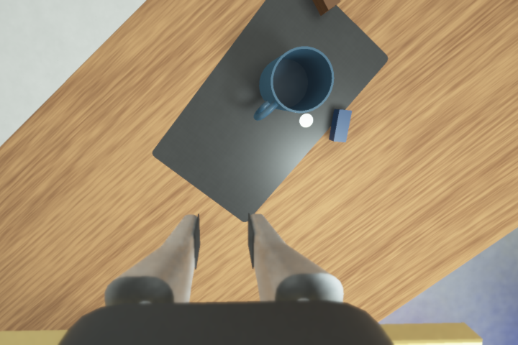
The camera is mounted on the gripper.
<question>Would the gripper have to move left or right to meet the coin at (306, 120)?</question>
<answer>right</answer>
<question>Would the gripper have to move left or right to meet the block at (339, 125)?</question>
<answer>right</answer>
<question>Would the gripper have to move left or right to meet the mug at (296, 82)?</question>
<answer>right</answer>
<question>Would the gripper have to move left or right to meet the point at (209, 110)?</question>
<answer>left</answer>
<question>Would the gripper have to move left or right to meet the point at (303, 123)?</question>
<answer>right</answer>
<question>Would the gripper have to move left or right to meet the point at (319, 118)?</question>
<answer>right</answer>
